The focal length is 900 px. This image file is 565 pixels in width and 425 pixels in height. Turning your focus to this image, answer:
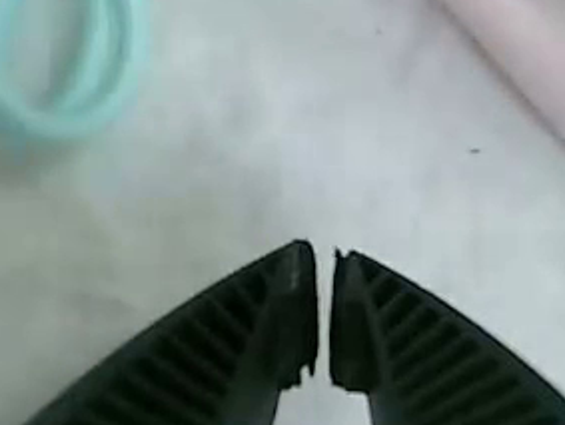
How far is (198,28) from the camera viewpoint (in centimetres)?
15.8

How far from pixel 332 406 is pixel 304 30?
64 millimetres

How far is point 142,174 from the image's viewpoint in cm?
15.4

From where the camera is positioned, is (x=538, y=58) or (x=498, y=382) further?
(x=538, y=58)

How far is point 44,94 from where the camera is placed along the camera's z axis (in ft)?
0.514

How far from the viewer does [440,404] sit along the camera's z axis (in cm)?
9.9

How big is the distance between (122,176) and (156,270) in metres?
0.017

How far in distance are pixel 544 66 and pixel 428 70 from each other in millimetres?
20

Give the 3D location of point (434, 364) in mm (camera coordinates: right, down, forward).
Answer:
(18, 18, 106)

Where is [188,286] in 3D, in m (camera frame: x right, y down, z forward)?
(-0.015, 0.012, 0.152)

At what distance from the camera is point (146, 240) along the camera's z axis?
0.153 m

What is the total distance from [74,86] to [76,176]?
0.049 feet

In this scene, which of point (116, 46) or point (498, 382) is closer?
point (498, 382)

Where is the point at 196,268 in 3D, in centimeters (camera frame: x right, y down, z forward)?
(-1.4, 0.9, 15.2)

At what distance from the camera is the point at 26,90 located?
157 millimetres

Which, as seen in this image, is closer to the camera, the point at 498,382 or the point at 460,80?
the point at 498,382

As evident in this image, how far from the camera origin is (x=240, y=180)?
0.505ft

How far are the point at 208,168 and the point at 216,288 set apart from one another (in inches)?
1.41

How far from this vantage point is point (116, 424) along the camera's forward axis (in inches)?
3.90

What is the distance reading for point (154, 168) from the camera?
155mm

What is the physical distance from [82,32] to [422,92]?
0.060 m
